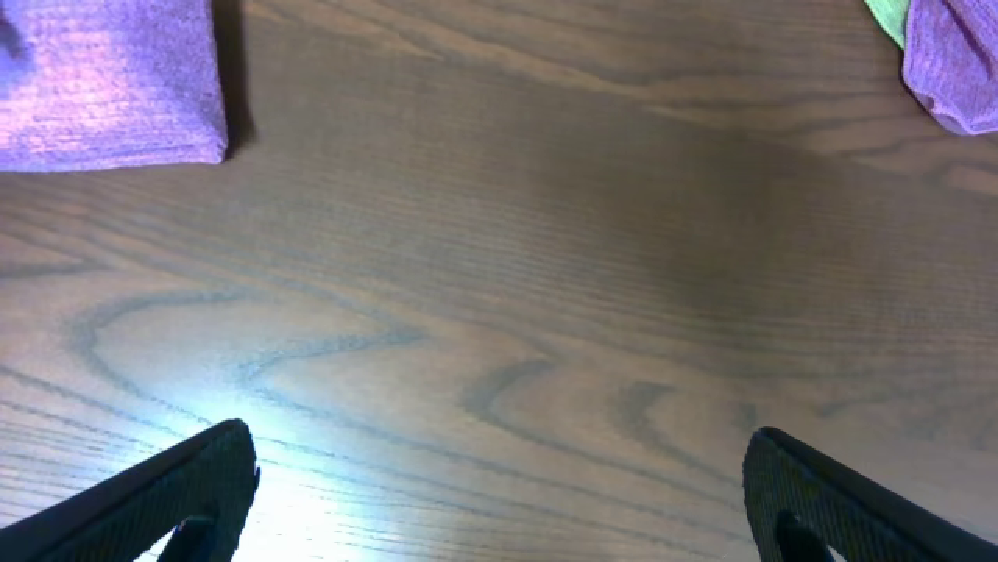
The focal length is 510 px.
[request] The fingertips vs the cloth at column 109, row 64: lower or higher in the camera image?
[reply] lower
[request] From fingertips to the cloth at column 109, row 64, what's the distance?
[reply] about 12.2 inches
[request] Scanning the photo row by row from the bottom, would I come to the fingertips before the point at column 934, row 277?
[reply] yes
